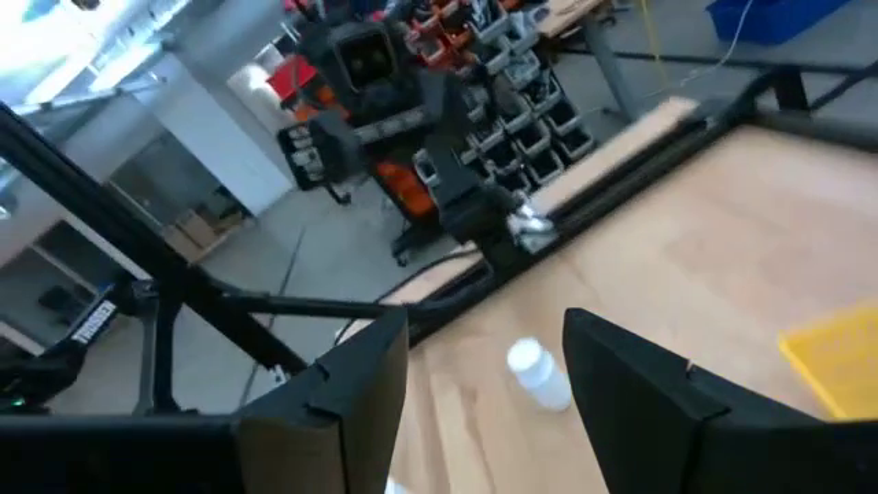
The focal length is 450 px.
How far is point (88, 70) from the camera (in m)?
4.110
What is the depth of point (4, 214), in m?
4.312
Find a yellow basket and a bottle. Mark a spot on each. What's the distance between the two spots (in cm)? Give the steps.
Yellow basket: pixel (830, 350), depth: about 30.0 cm
Bottle: pixel (531, 364), depth: about 41.8 cm
Difference across the image: about 18.4 cm
Depth difference = 41.8 - 30.0 = 11.8 cm
Straight-line distance = sqrt(difference across the image^2 + depth difference^2) = sqrt(18.4^2 + 11.8^2) = 21.9 cm
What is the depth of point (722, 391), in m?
0.064
